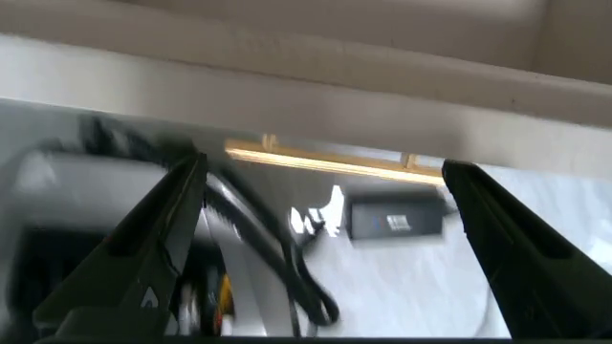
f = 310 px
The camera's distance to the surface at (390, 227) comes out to 715 millimetres.
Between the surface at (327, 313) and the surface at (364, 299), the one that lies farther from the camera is the surface at (364, 299).
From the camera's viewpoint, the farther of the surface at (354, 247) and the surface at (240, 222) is the surface at (354, 247).
